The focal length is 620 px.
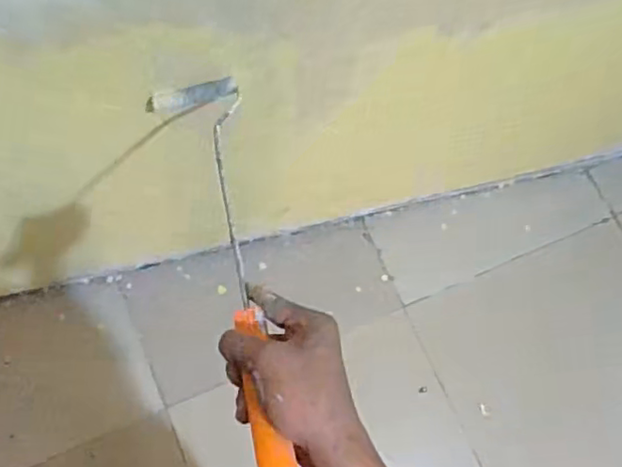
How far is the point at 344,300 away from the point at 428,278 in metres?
0.208

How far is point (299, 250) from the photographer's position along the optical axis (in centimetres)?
149.5

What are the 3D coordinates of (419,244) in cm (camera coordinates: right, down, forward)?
(26.1, 2.7, 150.9)

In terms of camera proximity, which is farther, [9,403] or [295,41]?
[9,403]

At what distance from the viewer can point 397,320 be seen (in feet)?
4.790

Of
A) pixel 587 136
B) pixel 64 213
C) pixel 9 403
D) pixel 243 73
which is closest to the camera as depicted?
pixel 243 73

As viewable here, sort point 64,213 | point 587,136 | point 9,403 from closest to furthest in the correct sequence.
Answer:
1. point 64,213
2. point 9,403
3. point 587,136

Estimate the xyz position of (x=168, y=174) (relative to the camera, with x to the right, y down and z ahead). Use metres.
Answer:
(-0.333, -0.137, 1.433)

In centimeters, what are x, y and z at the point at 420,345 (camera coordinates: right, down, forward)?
(25.2, 25.9, 143.7)

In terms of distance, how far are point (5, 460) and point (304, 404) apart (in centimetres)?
122.9

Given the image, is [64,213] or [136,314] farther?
[136,314]

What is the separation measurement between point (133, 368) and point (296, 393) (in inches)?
44.52

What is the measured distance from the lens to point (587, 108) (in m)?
1.525

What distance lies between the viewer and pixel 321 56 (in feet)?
2.744

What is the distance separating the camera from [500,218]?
5.024 feet

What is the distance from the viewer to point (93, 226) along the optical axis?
1427 millimetres

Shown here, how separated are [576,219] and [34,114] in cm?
125.0

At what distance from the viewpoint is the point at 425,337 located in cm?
144.7

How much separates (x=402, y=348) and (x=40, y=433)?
2.773 feet

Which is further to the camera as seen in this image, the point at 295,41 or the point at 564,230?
the point at 564,230

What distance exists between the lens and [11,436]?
133.9cm

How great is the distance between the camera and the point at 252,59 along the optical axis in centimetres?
77.7

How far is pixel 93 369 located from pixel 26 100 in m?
0.762
